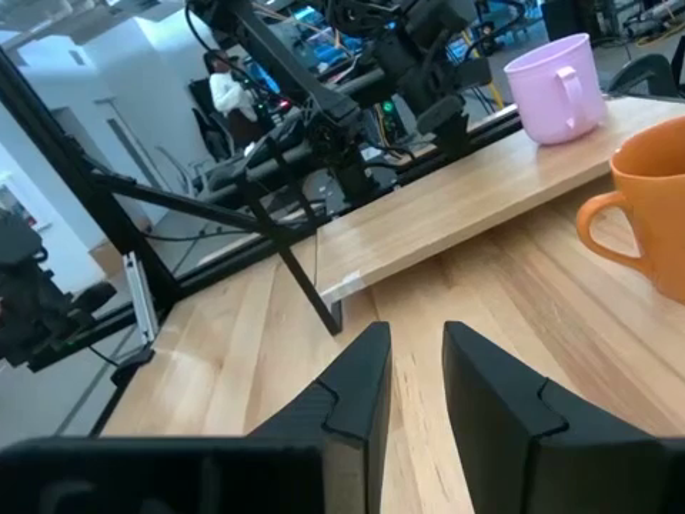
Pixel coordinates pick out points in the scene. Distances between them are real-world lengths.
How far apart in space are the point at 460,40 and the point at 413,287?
31.5 cm

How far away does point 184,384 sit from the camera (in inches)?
20.53

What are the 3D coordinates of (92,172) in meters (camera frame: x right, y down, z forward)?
(-0.367, -0.125, 0.708)

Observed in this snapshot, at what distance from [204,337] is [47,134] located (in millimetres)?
369

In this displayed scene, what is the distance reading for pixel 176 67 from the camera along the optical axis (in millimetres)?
4434

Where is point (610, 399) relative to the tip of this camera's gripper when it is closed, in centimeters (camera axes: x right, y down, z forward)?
(13.1, 6.1, 13.8)

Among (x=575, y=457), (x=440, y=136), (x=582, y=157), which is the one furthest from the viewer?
(x=440, y=136)

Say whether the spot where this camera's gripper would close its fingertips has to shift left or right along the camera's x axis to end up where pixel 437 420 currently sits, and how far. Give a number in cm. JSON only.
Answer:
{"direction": "right", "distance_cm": 4.3}

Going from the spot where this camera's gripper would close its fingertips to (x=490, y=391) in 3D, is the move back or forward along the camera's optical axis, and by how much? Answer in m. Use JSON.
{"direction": "back", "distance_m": 0.033}

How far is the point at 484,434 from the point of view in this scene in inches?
3.12

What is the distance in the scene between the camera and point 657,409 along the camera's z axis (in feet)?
0.745

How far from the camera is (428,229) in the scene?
45.5 cm

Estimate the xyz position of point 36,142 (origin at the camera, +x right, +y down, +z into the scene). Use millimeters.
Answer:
(-429, -162, 681)

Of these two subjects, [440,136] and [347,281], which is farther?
[440,136]

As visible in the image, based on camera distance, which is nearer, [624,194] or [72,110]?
[624,194]

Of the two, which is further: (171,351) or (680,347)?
(171,351)

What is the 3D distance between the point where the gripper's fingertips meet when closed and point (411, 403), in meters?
0.231

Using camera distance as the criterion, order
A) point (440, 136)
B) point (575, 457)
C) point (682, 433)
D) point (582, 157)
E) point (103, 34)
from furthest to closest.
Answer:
point (103, 34) → point (440, 136) → point (582, 157) → point (682, 433) → point (575, 457)

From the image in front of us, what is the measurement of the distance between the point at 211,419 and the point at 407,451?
0.218 m

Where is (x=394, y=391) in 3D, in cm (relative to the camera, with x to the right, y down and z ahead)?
(3.9, 10.0, 34.1)

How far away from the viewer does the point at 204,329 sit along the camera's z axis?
64.0 centimetres

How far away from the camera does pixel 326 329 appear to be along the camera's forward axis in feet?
1.559

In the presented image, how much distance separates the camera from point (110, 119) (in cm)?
435.5

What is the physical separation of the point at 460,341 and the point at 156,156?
15.968ft

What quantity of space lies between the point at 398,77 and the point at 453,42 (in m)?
0.079

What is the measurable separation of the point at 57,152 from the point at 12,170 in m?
4.474

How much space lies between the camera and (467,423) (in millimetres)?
88
